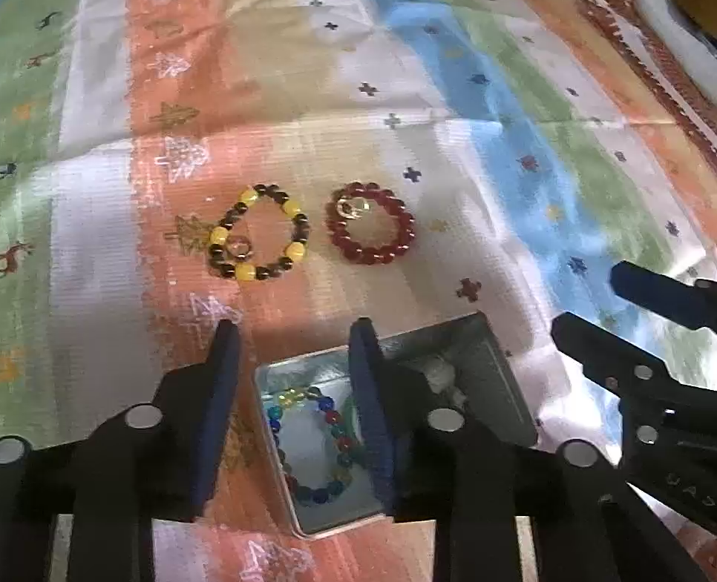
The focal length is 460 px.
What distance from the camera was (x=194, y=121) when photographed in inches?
13.92

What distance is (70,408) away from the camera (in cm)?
22.8

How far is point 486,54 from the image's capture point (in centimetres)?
51.9

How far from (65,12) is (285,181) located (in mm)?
352

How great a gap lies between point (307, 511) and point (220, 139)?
0.281 metres

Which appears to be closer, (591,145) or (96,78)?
(96,78)

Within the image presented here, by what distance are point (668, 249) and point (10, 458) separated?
580mm

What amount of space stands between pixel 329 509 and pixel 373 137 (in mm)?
303

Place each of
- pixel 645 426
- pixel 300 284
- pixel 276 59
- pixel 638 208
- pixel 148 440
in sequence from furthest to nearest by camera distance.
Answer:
pixel 638 208, pixel 276 59, pixel 300 284, pixel 645 426, pixel 148 440

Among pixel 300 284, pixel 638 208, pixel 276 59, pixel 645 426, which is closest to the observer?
pixel 645 426

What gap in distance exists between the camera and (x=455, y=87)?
1.505 ft

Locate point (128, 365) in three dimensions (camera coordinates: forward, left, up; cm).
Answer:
(25.2, 13.8, -5.0)

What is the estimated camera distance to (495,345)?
0.856 ft

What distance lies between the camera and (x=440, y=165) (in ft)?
1.294

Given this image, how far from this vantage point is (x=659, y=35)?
0.783 metres

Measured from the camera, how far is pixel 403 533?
25.4cm

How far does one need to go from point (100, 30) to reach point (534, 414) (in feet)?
1.776

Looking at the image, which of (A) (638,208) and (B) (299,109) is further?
(A) (638,208)

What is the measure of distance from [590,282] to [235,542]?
36.1 cm

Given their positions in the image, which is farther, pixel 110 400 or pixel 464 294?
pixel 464 294

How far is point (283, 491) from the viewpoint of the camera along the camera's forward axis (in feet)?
0.643

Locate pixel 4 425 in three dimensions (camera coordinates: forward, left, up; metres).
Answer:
(0.209, 0.209, -0.093)

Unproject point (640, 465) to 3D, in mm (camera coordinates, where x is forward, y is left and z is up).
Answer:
(113, -87, -56)
